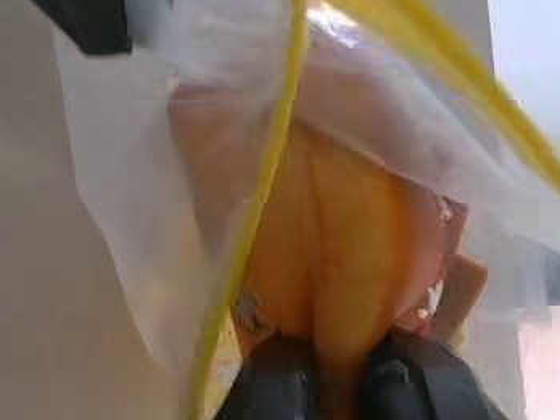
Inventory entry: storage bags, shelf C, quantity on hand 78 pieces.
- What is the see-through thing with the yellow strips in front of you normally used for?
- Holding or storing items
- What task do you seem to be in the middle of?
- Handling items in a plastic bag
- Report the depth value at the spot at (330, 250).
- The depth is 8.3 cm.
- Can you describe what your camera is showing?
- A blurry close-up shows dark gripper fingers at the bottom by a translucent bag with yellow edging, with orange and brownish things in and around it.
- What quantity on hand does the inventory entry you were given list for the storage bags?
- 78 pieces
